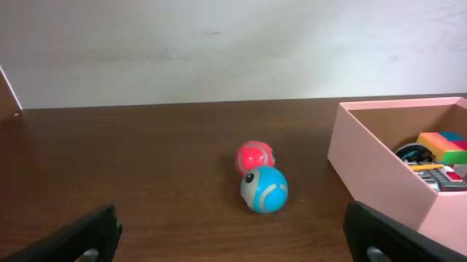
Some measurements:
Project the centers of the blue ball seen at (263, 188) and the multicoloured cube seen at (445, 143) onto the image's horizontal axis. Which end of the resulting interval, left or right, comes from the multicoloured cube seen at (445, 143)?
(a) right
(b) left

a

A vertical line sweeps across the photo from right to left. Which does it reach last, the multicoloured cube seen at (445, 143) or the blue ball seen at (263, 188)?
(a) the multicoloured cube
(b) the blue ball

b

